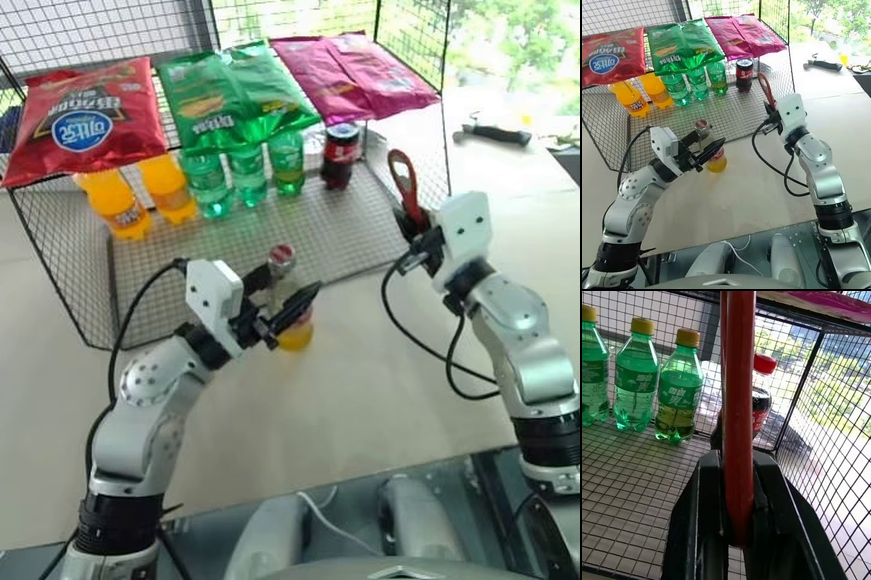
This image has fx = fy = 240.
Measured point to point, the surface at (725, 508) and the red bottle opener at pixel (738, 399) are 0.029 metres apart.
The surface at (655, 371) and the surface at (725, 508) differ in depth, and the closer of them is the surface at (725, 508).
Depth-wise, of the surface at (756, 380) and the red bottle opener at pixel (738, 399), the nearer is the red bottle opener at pixel (738, 399).
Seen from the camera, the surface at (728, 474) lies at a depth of 0.064 metres.
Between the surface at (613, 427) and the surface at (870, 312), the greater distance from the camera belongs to the surface at (613, 427).
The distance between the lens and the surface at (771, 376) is 0.306 metres.
